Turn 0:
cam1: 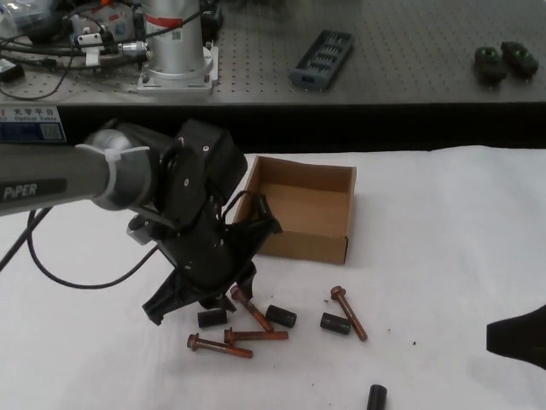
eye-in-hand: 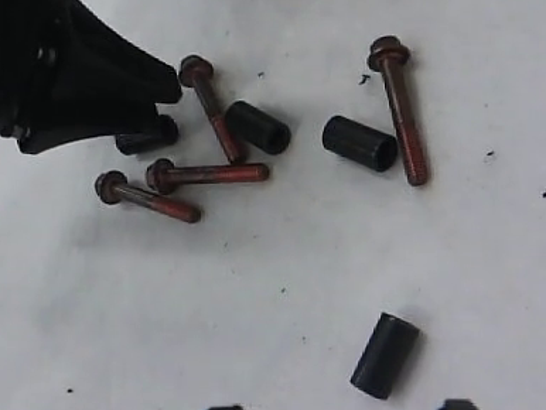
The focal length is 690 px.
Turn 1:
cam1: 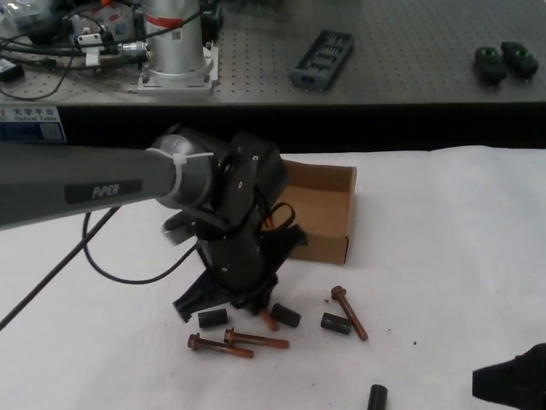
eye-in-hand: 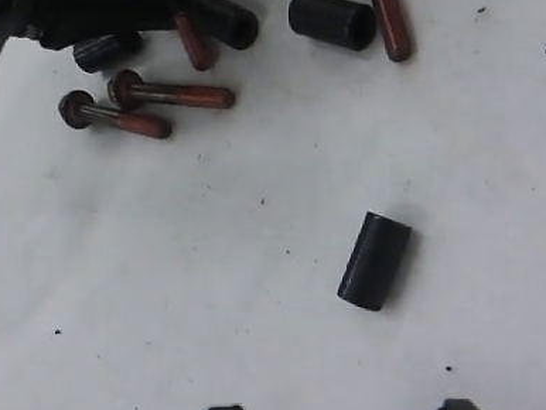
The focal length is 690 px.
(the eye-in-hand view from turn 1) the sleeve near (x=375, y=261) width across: 0.019 metres
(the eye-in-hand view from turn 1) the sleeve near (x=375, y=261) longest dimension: 0.034 metres
